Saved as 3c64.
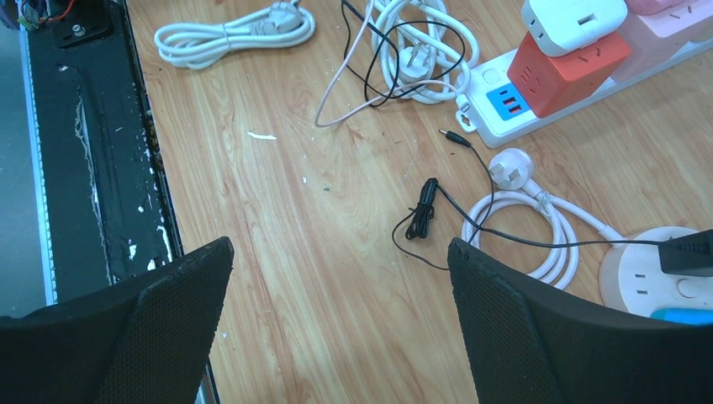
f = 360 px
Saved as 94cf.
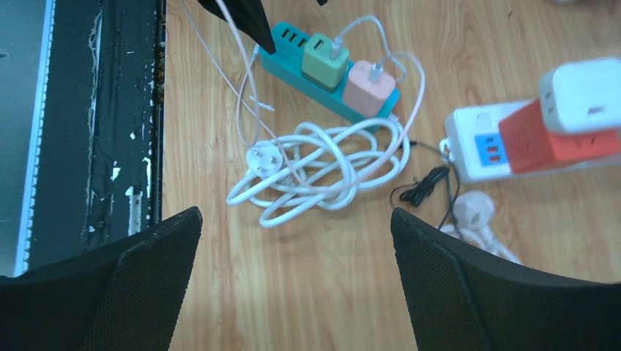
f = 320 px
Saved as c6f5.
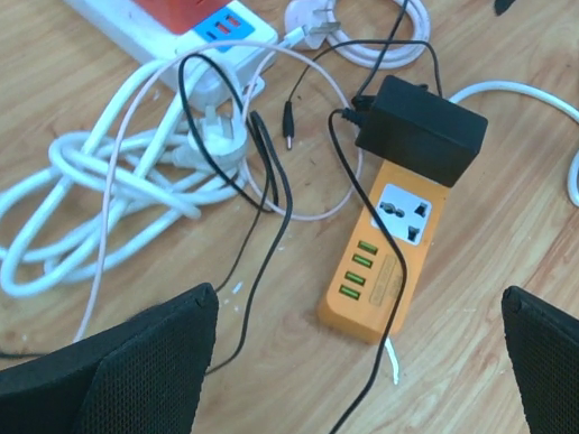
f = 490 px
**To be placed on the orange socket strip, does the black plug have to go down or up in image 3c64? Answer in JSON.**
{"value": "up"}

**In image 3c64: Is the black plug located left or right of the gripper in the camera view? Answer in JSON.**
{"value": "right"}

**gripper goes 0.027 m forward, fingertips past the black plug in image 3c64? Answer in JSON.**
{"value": false}

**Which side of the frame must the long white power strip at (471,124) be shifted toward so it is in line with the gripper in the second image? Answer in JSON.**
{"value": "left"}

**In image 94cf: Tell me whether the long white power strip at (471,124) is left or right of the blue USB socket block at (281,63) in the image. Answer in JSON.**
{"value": "right"}

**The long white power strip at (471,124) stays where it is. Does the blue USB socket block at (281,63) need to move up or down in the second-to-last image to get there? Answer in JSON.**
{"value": "down"}

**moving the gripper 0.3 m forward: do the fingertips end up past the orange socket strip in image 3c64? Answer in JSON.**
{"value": true}

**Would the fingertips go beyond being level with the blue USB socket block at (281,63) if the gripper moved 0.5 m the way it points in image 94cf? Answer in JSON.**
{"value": true}

